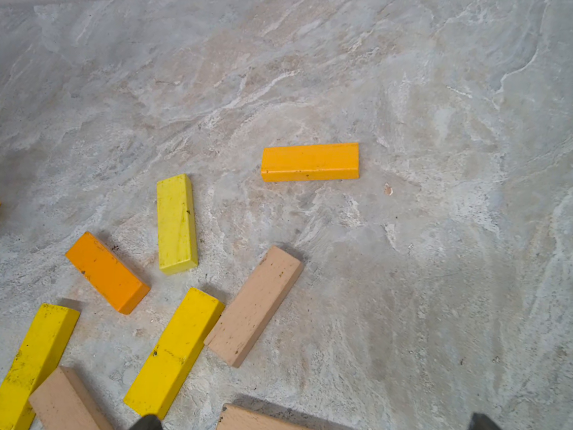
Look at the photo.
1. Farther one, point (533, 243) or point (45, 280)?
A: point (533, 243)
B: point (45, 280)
B: point (45, 280)
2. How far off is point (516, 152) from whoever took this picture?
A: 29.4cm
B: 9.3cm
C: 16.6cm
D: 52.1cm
A: 29.4cm
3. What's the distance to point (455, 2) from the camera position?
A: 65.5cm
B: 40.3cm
B: 40.3cm
